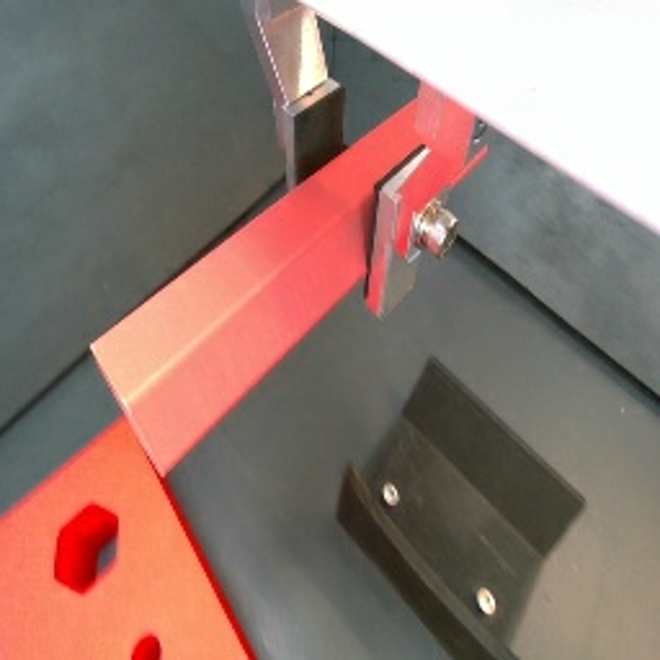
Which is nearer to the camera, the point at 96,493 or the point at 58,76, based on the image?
the point at 96,493

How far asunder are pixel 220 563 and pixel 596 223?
1.157 feet

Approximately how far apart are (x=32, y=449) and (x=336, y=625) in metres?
0.236

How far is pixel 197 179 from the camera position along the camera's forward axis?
358mm

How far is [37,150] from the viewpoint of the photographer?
291 mm

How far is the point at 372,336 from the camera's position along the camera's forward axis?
34.2 cm

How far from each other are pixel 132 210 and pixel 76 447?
0.479 ft

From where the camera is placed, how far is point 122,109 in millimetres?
321

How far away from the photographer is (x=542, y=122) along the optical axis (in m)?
0.066

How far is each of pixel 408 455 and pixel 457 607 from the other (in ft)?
0.313

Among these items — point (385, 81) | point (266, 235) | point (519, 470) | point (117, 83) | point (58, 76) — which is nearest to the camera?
point (266, 235)

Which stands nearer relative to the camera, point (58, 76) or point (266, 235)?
point (266, 235)

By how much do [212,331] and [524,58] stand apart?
79mm

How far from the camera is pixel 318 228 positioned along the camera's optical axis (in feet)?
0.402

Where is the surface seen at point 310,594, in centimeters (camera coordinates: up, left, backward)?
(-12.7, 0.7, -26.0)

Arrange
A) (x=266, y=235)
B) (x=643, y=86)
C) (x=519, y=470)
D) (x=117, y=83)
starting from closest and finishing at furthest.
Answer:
(x=643, y=86) → (x=266, y=235) → (x=519, y=470) → (x=117, y=83)

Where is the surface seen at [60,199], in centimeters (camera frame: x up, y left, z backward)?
(7.5, 19.7, -30.2)

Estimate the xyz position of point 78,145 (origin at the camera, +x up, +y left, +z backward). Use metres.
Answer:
(0.107, 0.186, -0.306)

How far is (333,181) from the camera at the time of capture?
0.134 metres

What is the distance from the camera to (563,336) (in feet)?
1.144

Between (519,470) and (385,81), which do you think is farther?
(385,81)

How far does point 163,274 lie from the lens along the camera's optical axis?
1.143ft

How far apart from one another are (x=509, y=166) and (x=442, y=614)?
11.24 inches
